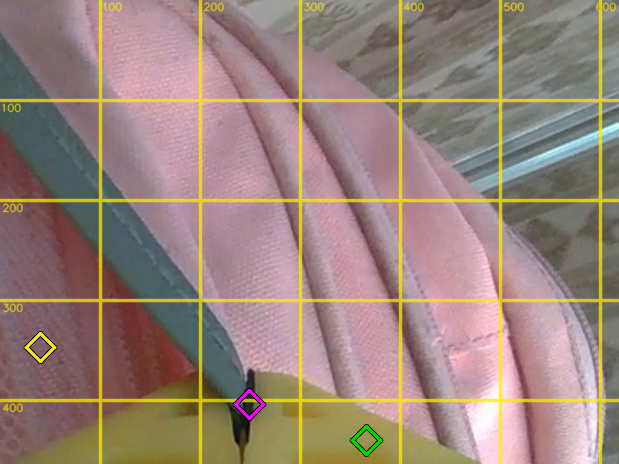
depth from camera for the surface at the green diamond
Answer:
About 7.5 centimeters.
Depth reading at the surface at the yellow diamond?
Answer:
About 11.9 centimeters.
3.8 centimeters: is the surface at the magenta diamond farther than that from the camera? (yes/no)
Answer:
Yes.
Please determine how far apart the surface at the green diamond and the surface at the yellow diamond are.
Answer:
About 7.0 centimeters.
